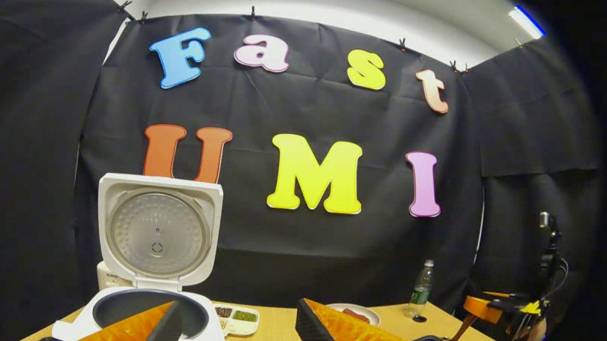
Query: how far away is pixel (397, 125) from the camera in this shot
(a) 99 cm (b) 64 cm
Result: (a) 99 cm
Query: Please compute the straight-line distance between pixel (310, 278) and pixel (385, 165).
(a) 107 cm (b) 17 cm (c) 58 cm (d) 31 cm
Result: (c) 58 cm
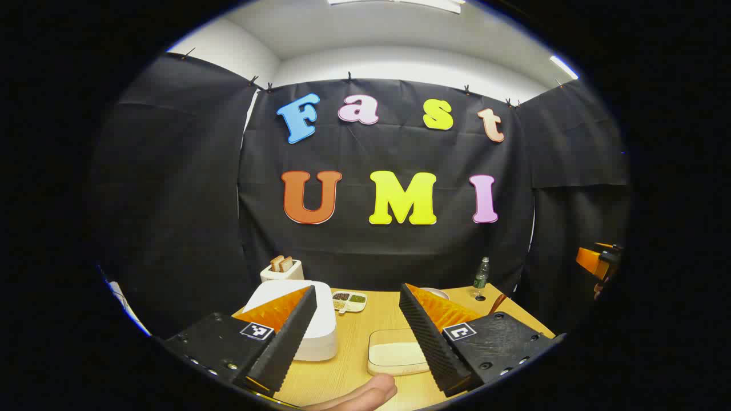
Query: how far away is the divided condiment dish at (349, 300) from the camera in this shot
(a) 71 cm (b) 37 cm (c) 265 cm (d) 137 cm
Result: (a) 71 cm
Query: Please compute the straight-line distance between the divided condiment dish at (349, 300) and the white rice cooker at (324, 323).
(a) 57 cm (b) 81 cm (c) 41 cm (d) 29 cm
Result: (c) 41 cm
